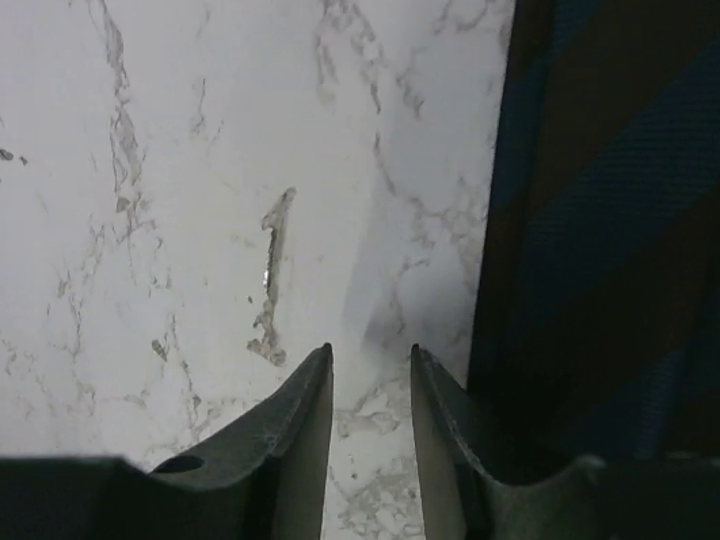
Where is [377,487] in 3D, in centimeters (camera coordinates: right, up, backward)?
(0.6, -7.2, -17.2)

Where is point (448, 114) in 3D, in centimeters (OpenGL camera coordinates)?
(2.2, 3.9, -13.3)

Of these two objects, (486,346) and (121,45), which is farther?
(121,45)

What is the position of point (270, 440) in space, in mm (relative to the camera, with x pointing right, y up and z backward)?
(-14, -27, -84)

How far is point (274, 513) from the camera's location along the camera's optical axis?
6.2cm

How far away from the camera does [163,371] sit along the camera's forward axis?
225 mm

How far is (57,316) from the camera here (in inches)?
10.46

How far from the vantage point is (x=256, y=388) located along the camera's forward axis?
7.66 inches

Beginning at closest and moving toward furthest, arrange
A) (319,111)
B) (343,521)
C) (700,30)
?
1. (700,30)
2. (319,111)
3. (343,521)

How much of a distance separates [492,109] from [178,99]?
11.3cm

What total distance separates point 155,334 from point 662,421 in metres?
0.188

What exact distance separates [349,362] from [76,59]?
0.530 ft

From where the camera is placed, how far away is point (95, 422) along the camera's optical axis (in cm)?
26.9

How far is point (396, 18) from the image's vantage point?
13.5 centimetres

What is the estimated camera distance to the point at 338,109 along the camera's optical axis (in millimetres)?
150

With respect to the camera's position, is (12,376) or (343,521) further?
(12,376)

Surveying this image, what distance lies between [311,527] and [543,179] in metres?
0.087

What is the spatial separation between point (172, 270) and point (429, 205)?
0.113 meters

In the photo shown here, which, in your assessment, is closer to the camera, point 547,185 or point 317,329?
point 547,185

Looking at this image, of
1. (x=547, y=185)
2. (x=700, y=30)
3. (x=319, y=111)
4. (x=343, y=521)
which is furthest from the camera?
(x=343, y=521)

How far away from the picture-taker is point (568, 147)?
11.2 centimetres

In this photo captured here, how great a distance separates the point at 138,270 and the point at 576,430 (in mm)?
175

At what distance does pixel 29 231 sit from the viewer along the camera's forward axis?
263 millimetres
